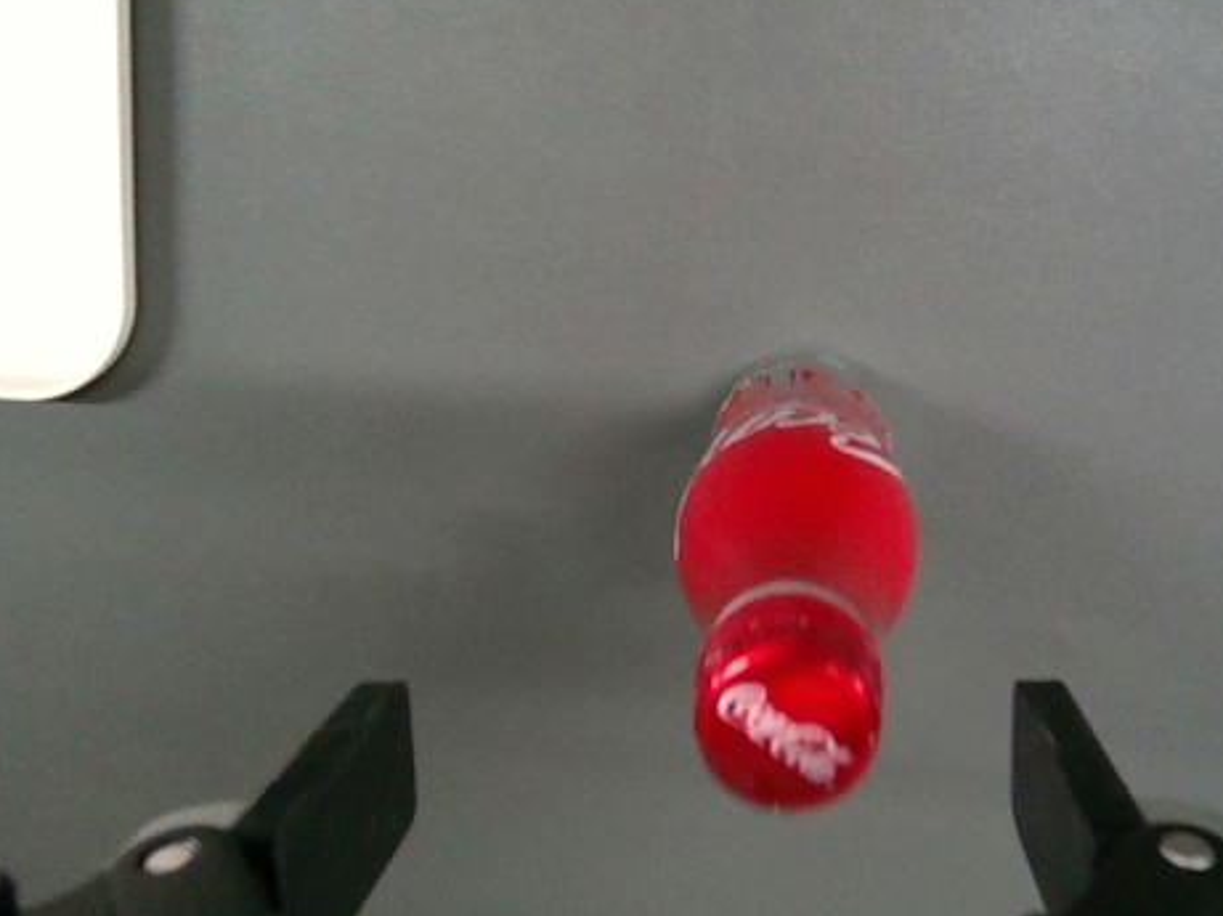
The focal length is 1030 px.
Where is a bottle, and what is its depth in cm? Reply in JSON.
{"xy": [797, 527], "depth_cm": 19.3}
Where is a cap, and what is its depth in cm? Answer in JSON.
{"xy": [791, 673], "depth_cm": 14.9}
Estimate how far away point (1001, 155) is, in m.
0.306
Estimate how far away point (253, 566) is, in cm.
32.8
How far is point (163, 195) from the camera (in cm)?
31.2
